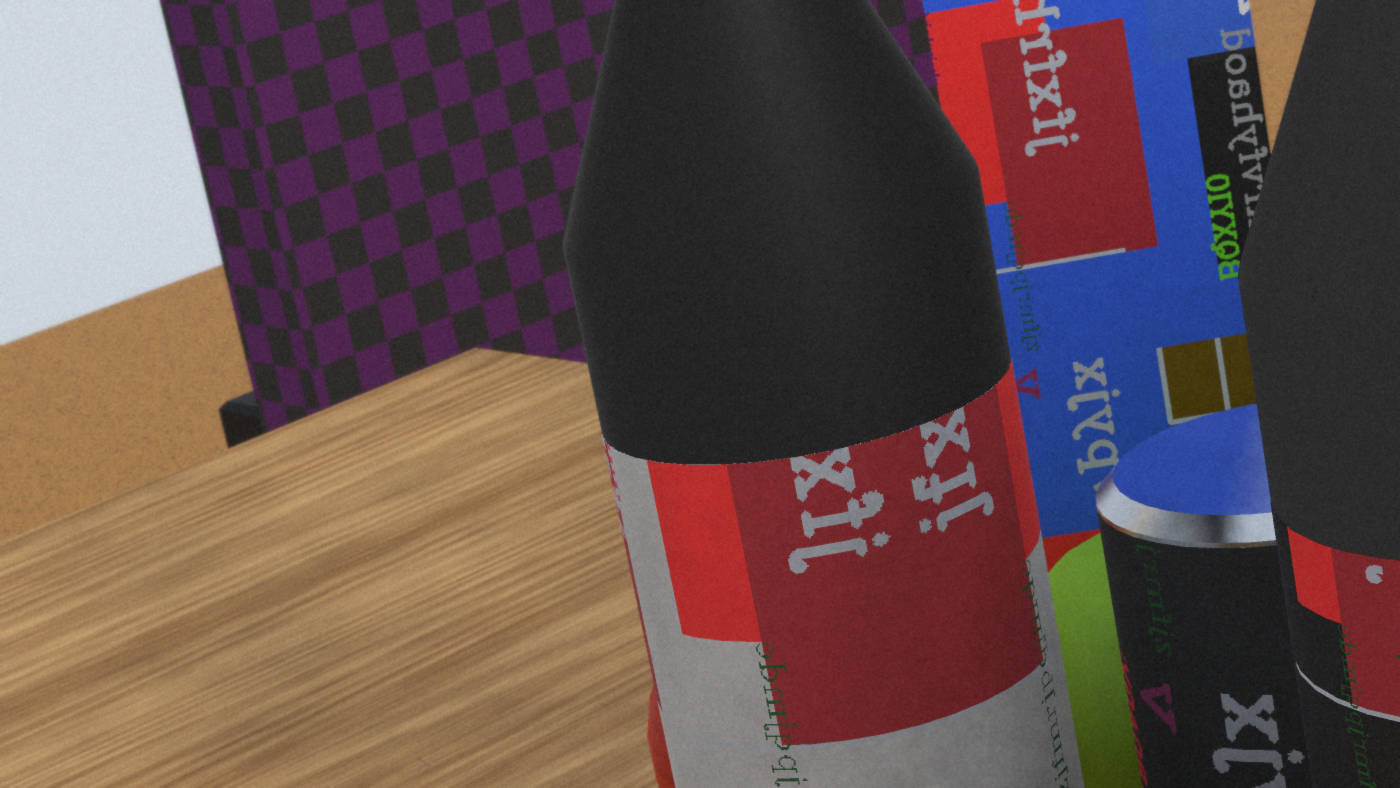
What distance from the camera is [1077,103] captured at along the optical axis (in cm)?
72.4

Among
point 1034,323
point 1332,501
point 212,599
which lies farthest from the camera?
point 212,599

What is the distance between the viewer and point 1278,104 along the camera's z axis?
5228mm

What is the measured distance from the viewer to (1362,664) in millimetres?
466

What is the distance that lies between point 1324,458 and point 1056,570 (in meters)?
0.260

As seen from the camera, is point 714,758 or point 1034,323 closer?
point 714,758

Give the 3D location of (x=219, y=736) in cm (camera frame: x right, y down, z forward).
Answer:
(-13.5, 9.6, 90.2)

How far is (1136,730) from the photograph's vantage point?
639 mm

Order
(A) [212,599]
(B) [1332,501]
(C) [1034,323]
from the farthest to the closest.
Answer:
(A) [212,599] > (C) [1034,323] > (B) [1332,501]

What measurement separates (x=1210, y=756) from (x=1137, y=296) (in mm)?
151

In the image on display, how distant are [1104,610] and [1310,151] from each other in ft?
0.828

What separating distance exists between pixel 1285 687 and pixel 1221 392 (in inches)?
5.91

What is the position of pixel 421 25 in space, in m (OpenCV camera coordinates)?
(-0.145, -0.192, 1.675)

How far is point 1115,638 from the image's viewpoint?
690 millimetres

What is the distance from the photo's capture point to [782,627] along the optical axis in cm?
56.2

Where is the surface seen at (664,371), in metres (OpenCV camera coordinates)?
(-0.006, -0.004, 0.555)

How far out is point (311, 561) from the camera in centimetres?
103.6

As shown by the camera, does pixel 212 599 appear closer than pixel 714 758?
No

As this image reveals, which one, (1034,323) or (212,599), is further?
(212,599)

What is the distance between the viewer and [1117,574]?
2.049ft

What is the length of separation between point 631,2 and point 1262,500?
15.4cm

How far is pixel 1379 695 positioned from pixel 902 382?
0.117m

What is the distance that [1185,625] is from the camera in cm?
60.9
